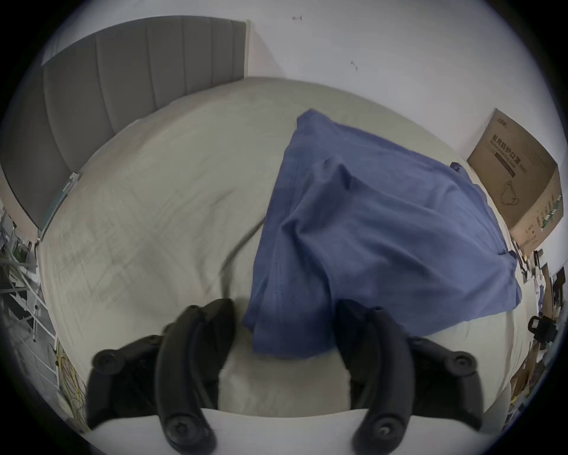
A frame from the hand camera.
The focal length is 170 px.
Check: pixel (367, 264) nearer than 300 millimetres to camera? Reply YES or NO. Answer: YES
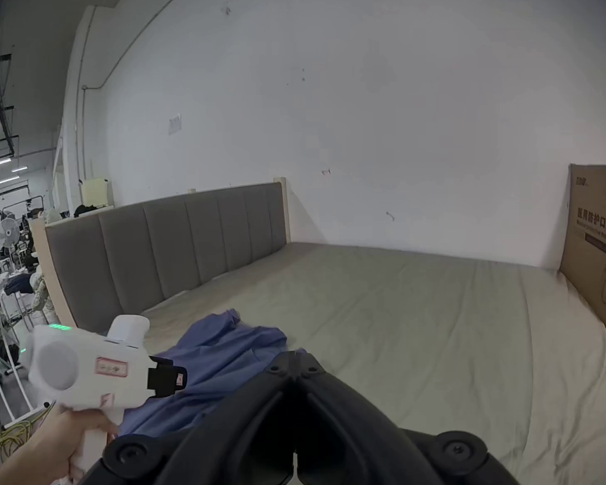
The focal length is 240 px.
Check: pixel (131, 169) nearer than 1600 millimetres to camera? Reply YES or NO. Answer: NO
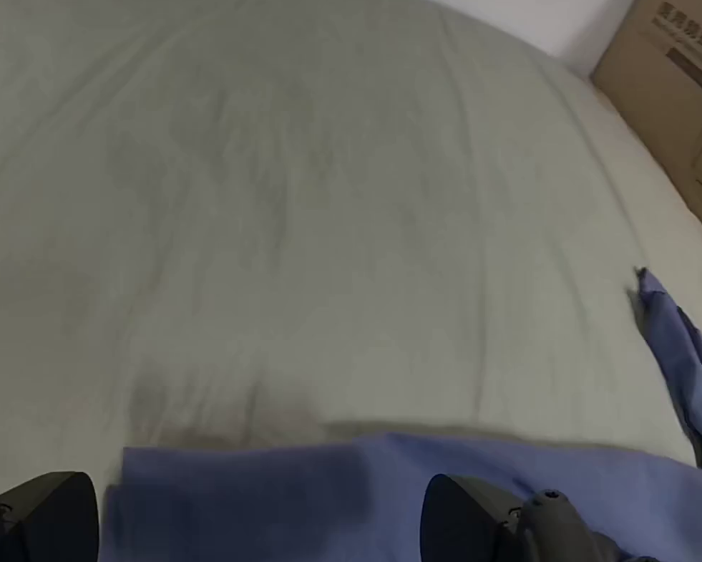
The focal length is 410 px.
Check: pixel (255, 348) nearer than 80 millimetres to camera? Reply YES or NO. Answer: NO
